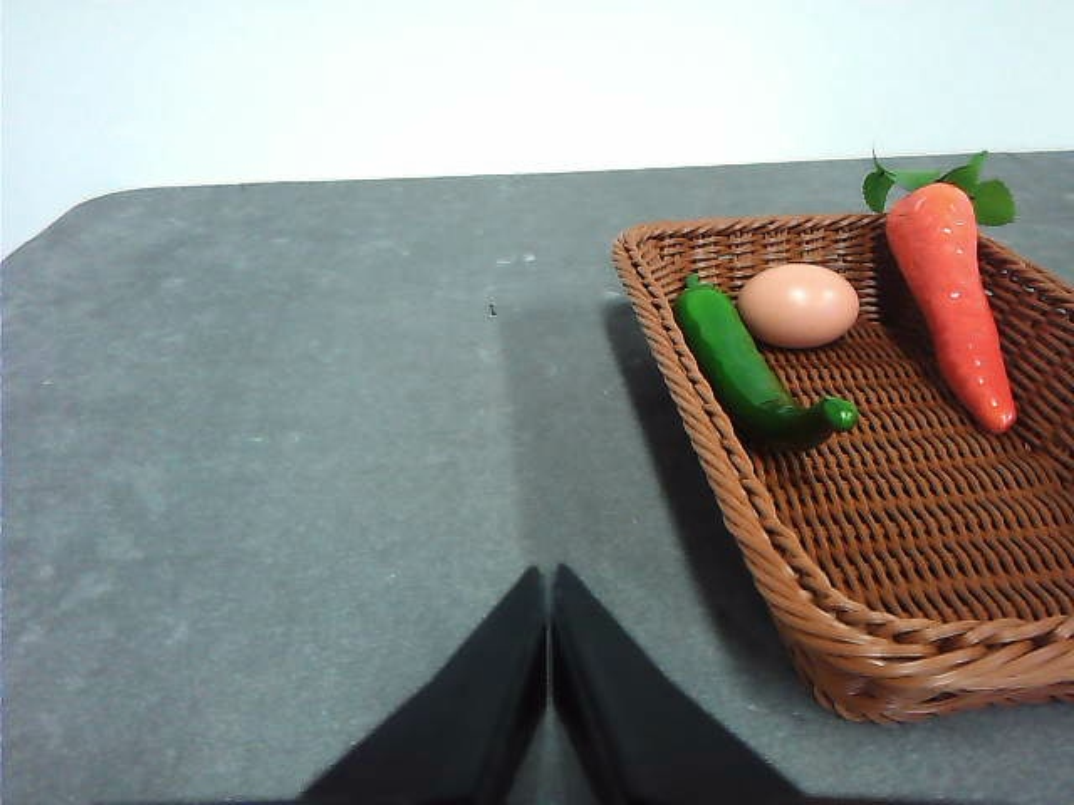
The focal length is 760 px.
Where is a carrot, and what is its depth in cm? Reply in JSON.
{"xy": [930, 225], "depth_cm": 37.6}
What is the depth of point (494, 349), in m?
0.43
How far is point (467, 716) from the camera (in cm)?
7.8
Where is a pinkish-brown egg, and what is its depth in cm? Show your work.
Pixel: (796, 306)
Endpoints: (797, 264), (797, 347)
Size in the image = 347 − 264 = 83 px
Actual size ≈ 4.3 cm
Depth = focal length × actual size ÷ size in the image = 760 × 4.3 ÷ 83 = 39.4 cm
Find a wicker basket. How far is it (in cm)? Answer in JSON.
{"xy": [908, 545], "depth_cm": 27.9}
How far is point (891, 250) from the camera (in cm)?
39.5
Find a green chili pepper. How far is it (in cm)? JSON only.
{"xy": [747, 386], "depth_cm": 32.7}
